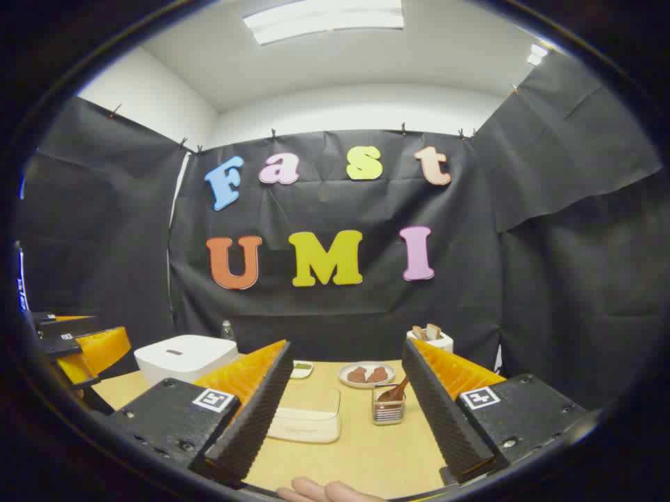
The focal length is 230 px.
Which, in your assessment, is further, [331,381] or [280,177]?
[280,177]

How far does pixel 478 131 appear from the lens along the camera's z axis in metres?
1.02

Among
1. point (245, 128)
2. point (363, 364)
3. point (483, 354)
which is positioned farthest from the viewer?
point (245, 128)

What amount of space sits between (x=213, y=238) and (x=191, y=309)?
0.47 m

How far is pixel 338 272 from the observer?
3.621 feet

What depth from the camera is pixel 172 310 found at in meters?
1.00

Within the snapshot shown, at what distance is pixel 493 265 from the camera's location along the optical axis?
952mm

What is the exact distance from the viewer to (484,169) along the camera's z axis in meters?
1.04

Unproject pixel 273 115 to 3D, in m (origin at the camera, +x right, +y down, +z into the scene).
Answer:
(-0.602, -1.490, 1.729)

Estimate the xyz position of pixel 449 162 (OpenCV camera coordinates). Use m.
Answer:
(0.689, -0.615, 1.130)

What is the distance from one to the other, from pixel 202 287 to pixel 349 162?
3.718 ft

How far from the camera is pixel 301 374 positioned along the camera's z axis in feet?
2.29

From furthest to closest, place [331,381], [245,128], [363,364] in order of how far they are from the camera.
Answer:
[245,128]
[363,364]
[331,381]

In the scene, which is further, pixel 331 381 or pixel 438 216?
pixel 438 216

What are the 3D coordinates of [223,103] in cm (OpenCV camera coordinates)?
(-129.3, -192.5, 177.1)

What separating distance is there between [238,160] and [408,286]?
1291 mm

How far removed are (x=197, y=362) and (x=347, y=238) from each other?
900 mm

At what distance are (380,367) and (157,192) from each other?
1.47 metres

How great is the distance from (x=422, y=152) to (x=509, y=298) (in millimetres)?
1051

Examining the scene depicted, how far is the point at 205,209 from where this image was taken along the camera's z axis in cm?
114.1

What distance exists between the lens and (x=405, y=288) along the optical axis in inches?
41.86

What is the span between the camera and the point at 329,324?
106.5 cm
